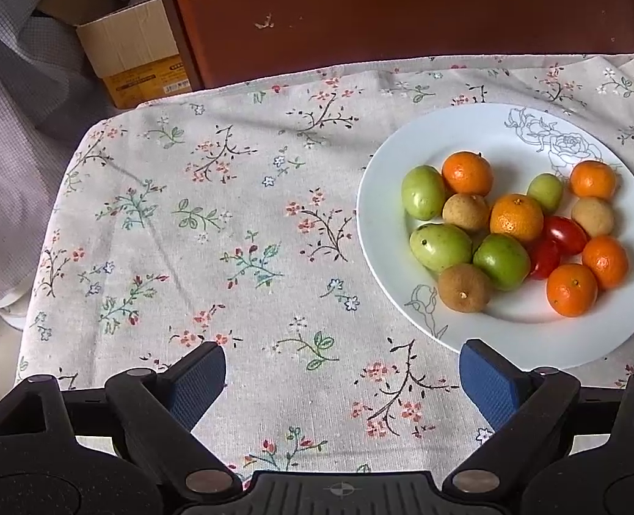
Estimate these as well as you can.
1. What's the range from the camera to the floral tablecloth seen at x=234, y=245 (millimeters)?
Around 292 mm.
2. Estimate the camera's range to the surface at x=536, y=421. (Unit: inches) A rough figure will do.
I'd say 3 in.
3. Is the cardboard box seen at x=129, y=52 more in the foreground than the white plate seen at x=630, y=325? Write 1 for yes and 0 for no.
0
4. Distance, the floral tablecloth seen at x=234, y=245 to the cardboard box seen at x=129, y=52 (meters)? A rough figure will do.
About 0.30 m, straight-line.
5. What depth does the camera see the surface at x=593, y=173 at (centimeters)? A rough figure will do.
Around 25 cm.
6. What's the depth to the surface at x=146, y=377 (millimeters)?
Close to 101 mm.
